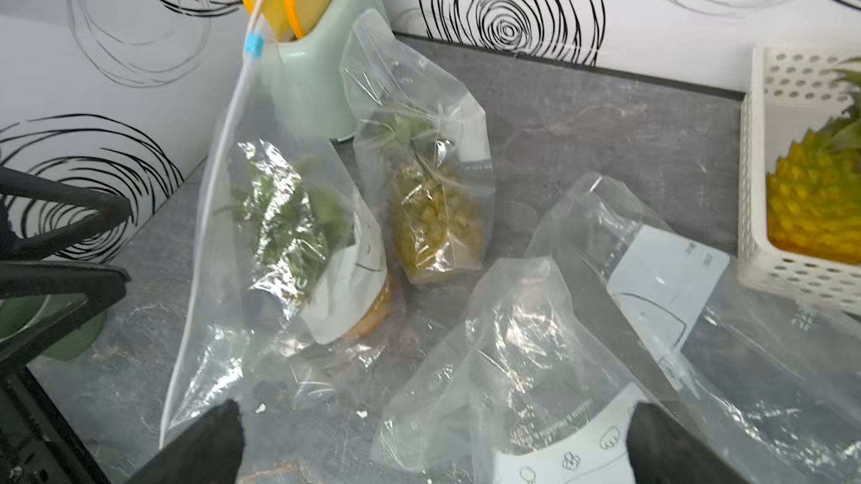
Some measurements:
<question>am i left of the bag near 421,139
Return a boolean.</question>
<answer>False</answer>
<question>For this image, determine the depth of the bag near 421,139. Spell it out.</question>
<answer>Forty-three centimetres.</answer>
